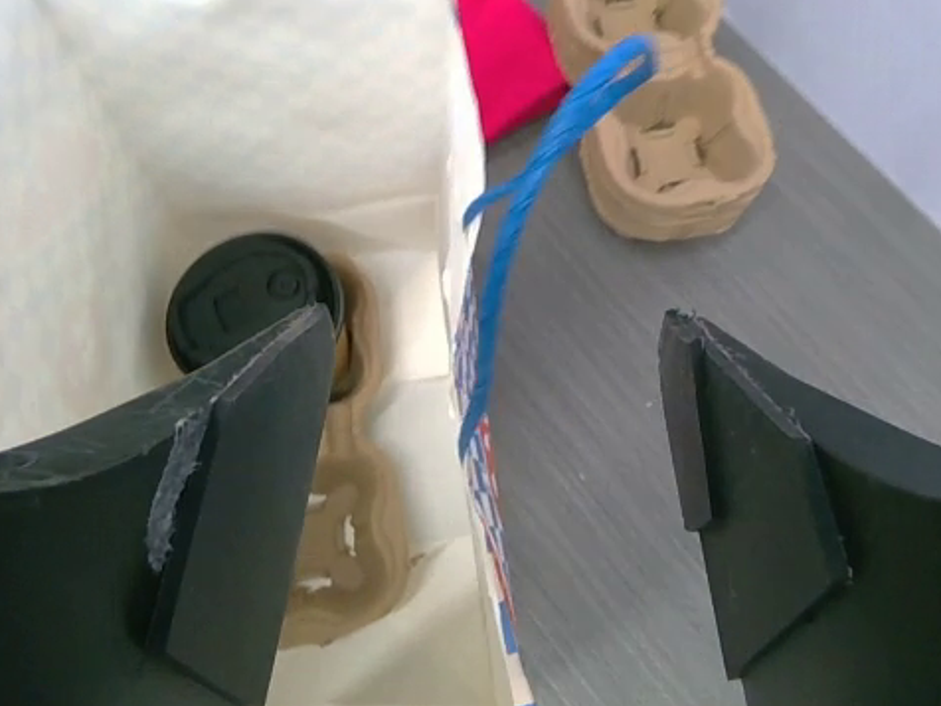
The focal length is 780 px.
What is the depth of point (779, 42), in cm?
60.4
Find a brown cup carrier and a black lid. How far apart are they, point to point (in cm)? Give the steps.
Brown cup carrier: at (675, 163), depth ≈ 50.9 cm
Black lid: at (254, 279), depth ≈ 38.6 cm
Offset in the image plane ≈ 24.6 cm
Depth offset = 50.9 - 38.6 = 12.3 cm
Total distance = sqrt(offset in the image plane^2 + depth offset^2) = sqrt(24.6^2 + 12.3^2) = 27.5 cm
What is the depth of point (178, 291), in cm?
38.4
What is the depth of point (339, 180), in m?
0.418
